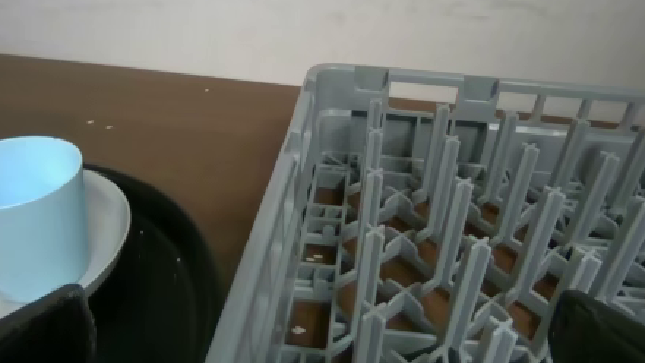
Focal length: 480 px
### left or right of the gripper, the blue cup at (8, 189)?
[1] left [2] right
[1]

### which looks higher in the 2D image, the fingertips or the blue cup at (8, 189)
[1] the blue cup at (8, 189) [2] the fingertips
[1]

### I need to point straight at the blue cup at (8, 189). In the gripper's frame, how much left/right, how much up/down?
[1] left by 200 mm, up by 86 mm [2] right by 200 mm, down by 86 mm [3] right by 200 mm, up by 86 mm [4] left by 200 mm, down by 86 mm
[4]

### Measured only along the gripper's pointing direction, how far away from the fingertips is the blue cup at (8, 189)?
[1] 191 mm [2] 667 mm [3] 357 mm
[1]

